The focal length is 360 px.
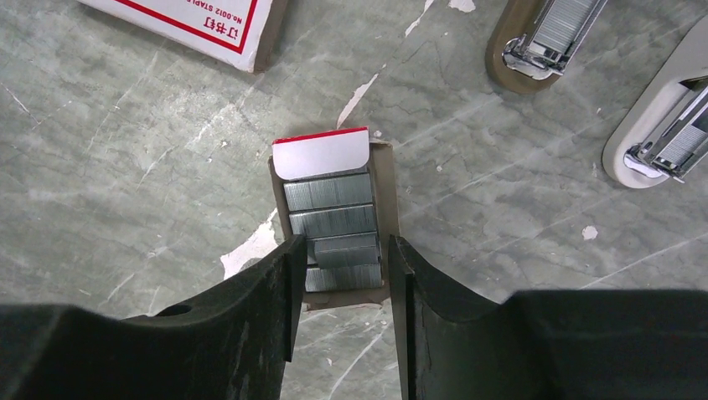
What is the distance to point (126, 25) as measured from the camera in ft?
0.419

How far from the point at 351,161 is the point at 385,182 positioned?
0.024 m

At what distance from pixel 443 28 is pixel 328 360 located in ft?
0.543

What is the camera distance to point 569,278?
0.168 meters

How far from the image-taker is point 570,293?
0.114ft

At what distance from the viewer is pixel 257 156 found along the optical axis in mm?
147

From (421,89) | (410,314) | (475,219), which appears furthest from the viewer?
(475,219)

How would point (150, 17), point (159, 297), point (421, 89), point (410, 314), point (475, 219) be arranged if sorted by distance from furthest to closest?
point (159, 297) → point (475, 219) → point (421, 89) → point (150, 17) → point (410, 314)

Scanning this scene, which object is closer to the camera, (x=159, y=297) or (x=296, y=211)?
(x=296, y=211)

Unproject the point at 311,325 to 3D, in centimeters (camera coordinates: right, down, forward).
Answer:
(-2.1, 6.3, 18.3)

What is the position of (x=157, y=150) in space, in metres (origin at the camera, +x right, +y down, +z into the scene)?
(-0.079, -0.020, 0.146)

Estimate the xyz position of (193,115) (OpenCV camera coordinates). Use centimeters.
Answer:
(-6.2, -3.2, 14.1)

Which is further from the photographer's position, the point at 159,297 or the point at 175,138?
the point at 159,297

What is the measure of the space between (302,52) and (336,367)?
0.157 metres

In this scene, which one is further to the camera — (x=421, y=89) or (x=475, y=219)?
(x=475, y=219)

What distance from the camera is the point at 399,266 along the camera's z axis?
0.357 feet

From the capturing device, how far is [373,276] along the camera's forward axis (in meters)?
0.153

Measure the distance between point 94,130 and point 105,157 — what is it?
0.011 m

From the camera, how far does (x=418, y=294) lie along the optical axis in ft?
0.275

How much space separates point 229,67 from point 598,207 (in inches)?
6.30

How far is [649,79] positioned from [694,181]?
2.02 inches

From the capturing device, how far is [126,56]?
132 mm

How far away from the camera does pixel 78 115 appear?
0.464 ft
